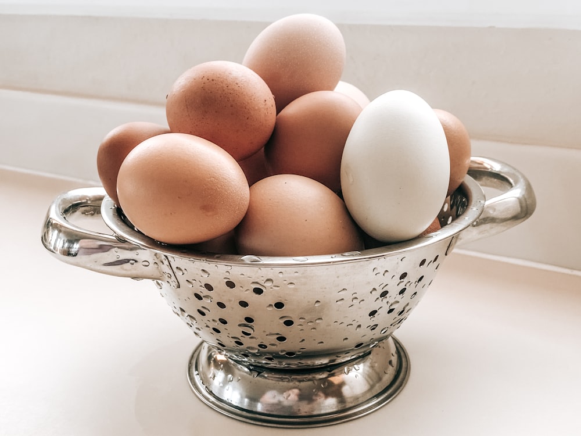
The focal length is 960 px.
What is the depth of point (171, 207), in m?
0.37
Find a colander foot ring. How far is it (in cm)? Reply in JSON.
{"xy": [299, 387], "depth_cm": 40.8}
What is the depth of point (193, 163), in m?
0.37
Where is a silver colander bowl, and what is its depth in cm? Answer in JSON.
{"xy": [293, 304], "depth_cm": 37.5}
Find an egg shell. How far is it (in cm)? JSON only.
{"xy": [395, 167], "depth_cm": 37.9}
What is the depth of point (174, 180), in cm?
36.8
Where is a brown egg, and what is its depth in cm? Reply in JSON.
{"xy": [182, 189], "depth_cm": 36.7}
